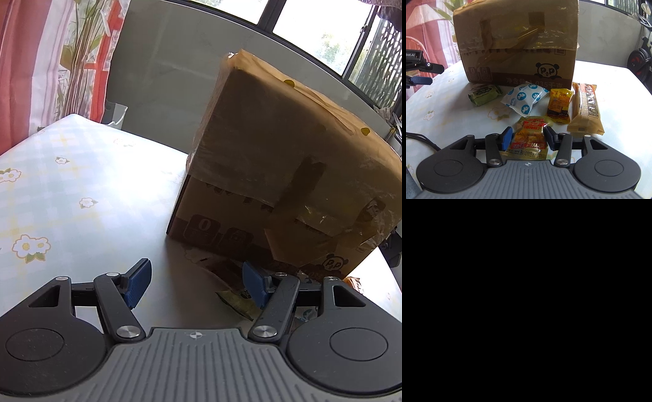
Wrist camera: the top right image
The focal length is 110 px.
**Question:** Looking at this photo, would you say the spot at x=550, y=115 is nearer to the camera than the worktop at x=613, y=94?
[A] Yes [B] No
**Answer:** A

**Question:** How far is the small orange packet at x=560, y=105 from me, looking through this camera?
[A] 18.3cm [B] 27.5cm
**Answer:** A

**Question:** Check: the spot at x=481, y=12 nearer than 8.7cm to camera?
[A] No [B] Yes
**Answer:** A

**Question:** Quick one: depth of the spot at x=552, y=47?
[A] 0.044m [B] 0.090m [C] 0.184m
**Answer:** C

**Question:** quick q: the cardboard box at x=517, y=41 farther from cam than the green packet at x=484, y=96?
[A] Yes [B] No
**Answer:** B

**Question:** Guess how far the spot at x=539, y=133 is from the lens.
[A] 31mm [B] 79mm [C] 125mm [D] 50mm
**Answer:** C

